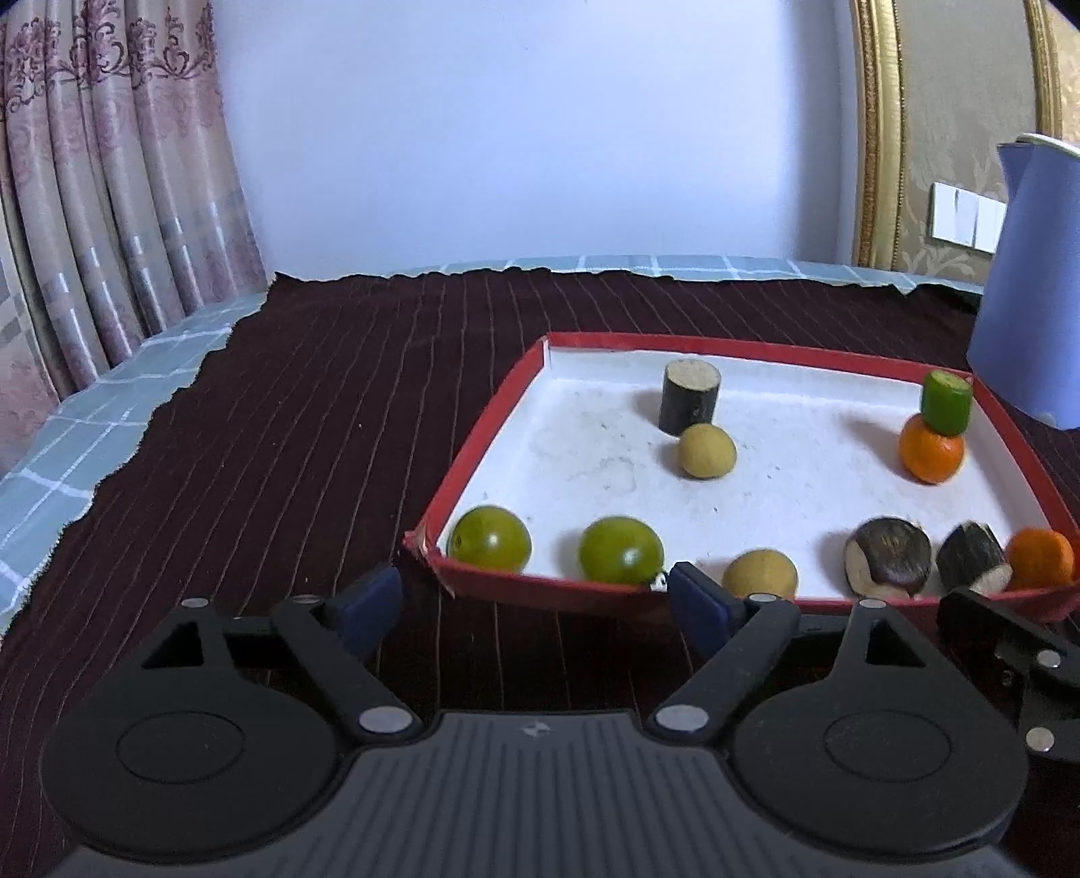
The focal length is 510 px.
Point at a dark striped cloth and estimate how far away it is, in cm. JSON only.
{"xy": [312, 440], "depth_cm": 31.6}
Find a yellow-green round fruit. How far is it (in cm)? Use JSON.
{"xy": [489, 537], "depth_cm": 19.5}
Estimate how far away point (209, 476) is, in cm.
29.4
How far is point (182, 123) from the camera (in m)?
0.717
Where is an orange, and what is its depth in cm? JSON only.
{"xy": [931, 455], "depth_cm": 20.9}
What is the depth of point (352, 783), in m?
0.046
